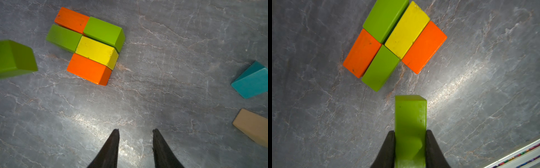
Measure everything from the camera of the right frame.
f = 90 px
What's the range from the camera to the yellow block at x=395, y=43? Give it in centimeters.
12 centimeters

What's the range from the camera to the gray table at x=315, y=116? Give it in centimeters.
20 centimeters

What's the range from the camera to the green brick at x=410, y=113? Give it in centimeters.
8 centimeters

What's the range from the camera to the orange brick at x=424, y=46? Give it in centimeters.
12 centimeters

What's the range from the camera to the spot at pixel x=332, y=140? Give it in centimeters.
22 centimeters

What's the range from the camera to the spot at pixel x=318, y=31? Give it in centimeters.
16 centimeters

